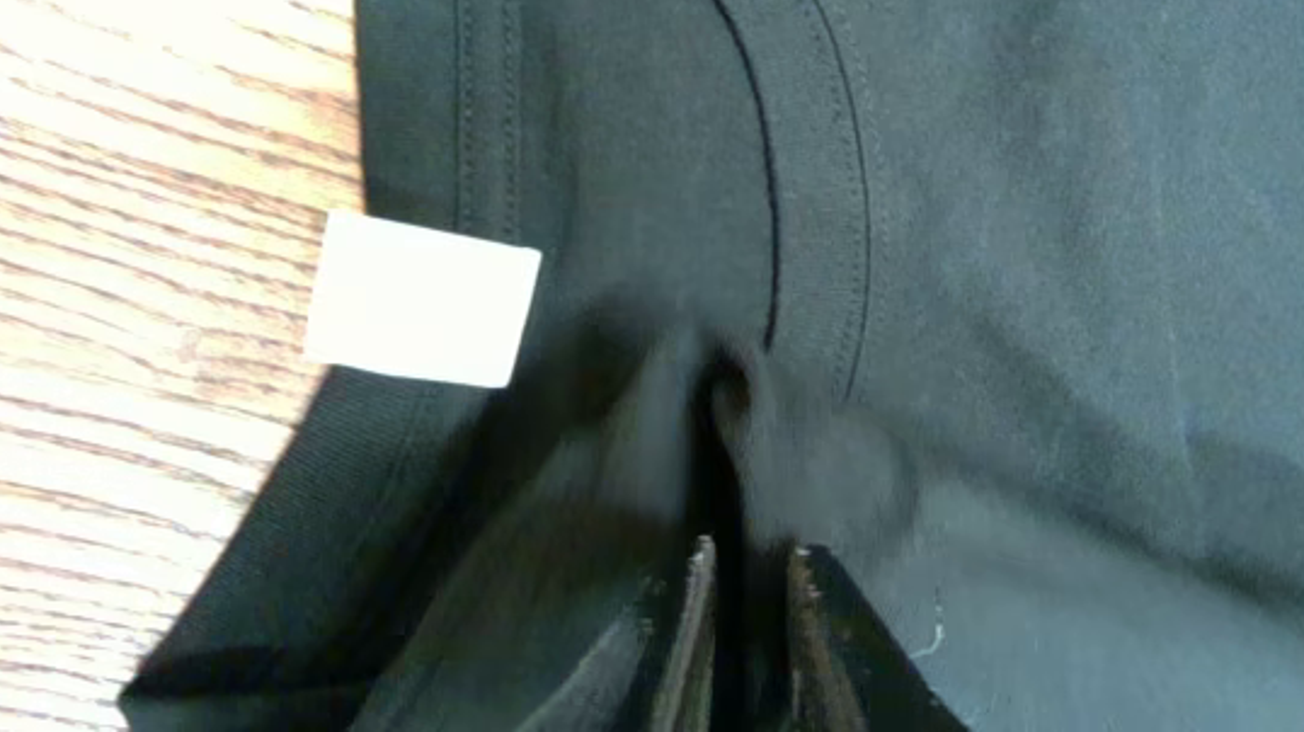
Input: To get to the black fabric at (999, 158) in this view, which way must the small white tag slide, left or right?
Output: right
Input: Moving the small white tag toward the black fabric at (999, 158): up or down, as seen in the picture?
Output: up
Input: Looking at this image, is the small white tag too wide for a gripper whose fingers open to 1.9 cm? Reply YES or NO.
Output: YES
